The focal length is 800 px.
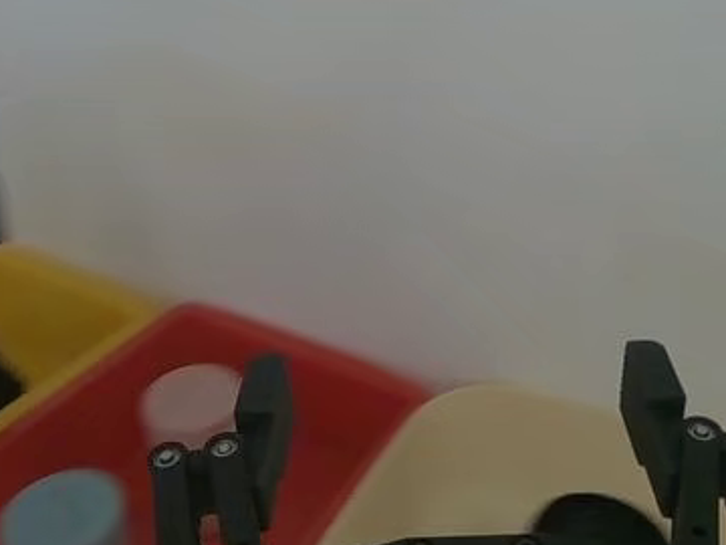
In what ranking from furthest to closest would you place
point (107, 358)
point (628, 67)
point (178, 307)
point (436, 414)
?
point (178, 307), point (107, 358), point (436, 414), point (628, 67)

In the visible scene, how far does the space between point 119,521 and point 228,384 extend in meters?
0.089

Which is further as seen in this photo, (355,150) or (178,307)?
(178,307)

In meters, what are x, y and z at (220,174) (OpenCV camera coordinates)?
(-0.082, -0.057, 0.463)

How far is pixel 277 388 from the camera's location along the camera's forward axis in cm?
16.6

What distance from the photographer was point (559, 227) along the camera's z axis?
38.0 centimetres

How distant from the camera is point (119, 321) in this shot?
512mm

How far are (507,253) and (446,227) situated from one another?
3.4 centimetres

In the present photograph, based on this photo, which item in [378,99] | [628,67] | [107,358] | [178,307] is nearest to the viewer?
[628,67]

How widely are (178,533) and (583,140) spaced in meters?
0.271

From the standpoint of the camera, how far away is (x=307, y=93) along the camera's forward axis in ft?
1.343

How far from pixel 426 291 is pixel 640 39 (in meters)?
0.179

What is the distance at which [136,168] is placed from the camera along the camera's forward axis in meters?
0.492

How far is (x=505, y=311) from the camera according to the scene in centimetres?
41.9

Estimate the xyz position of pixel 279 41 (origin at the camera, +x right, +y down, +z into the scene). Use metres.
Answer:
(-0.043, -0.118, 0.401)

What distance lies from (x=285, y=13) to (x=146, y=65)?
0.335 ft

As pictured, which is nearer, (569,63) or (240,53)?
(569,63)

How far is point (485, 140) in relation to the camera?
0.376 meters

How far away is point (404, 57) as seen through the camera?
37.4 centimetres

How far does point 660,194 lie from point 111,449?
1.101 ft

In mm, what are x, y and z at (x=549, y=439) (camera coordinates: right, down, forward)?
(101, 90, 432)

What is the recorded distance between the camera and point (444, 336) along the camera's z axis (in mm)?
446
